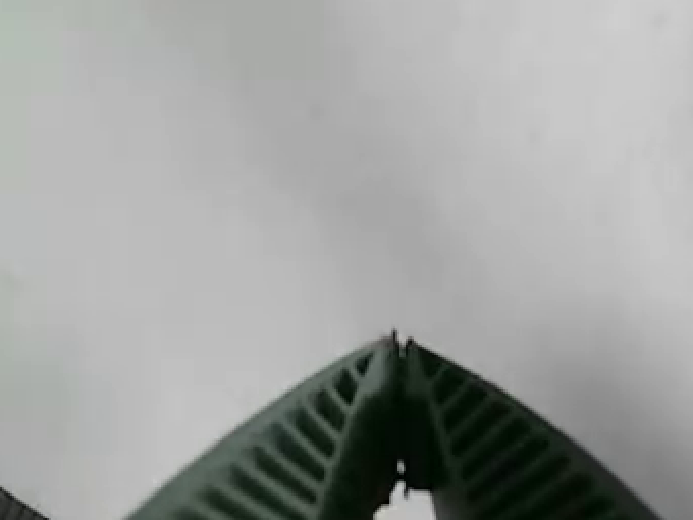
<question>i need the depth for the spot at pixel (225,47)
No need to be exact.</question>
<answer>It's about 32 centimeters away.</answer>
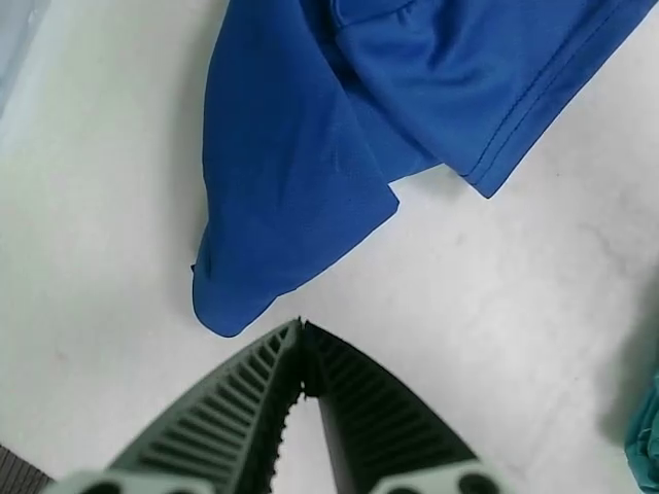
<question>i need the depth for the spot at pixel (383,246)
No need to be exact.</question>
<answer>It's about 24 centimeters away.</answer>
